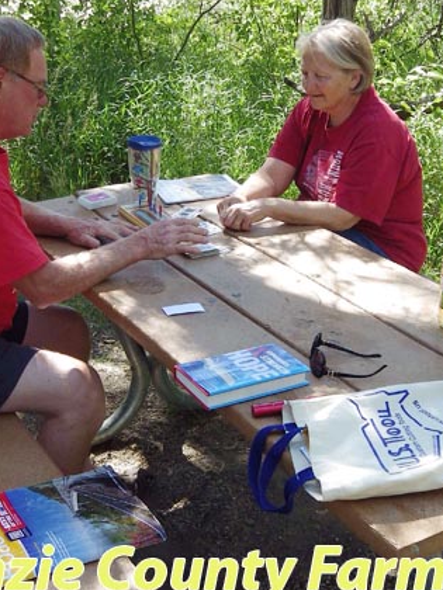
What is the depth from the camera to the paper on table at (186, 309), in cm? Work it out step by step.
Opposite edges: (163, 311), (203, 306)
True span across the view ≈ 10.3 cm
Span in pixels = √((203 - 163)² + (311 - 306)²) = 40 px
Focal length ≈ 940 px
Depth = focal length × true span / span in pixels = 940 × 10.3 / 40 = 242.1 cm
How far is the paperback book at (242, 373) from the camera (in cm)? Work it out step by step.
Opposite edges: (186, 390), (304, 362)
True span across the view ≈ 25.2 cm
Span in pixels = √((304 - 186)² + (390 - 362)²) = 121 px
Depth = focal length × true span / span in pixels = 940 × 25.2 / 121 = 195.8 cm
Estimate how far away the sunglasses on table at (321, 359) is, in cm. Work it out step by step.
Opposite edges: (311, 342), (385, 369)
True span across the view ≈ 16.6 cm
Span in pixels = √((385 - 311)² + (369 - 342)²) = 79 px
Depth = focal length × true span / span in pixels = 940 × 16.6 / 79 = 197.5 cm
